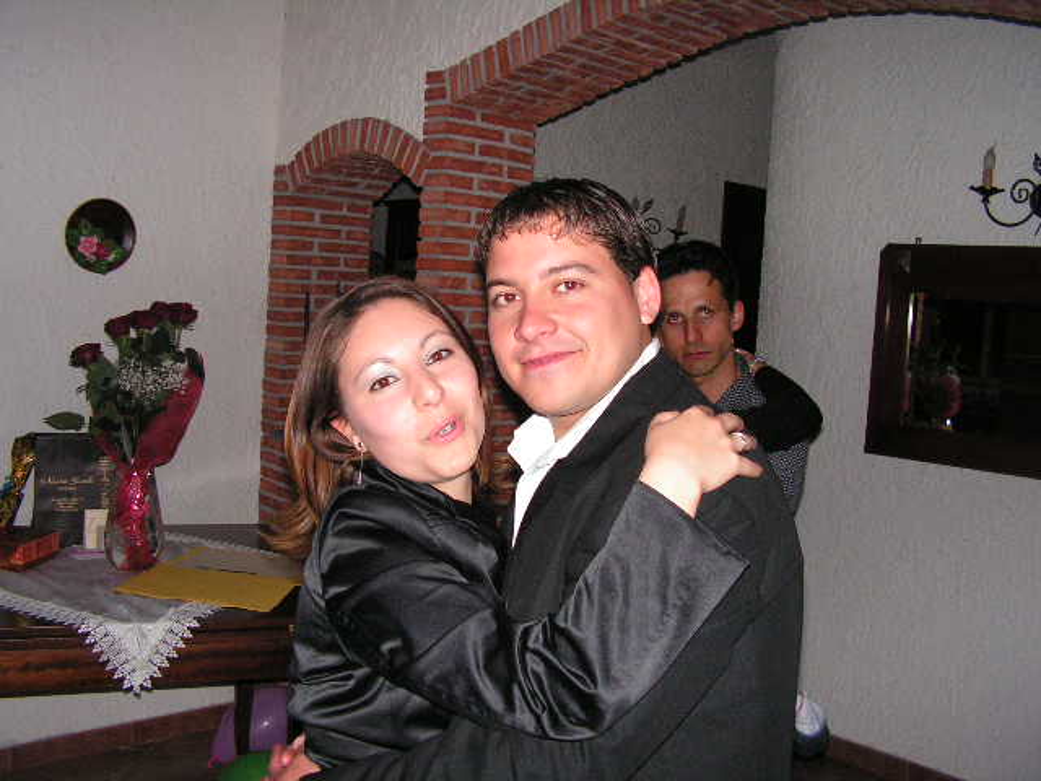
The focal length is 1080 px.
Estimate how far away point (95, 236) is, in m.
3.46
